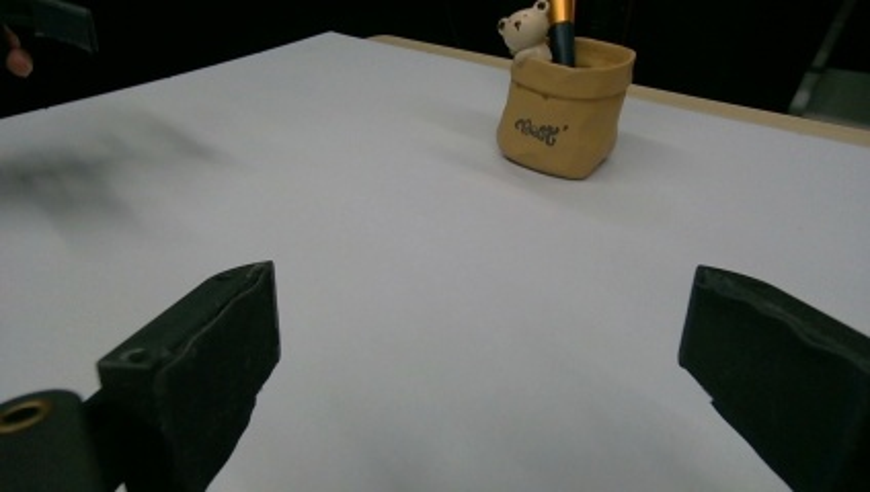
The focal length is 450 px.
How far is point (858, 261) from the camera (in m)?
0.230
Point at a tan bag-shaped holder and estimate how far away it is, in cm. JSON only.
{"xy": [561, 115], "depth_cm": 28.5}
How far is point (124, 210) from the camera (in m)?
0.306
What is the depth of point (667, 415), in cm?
17.0
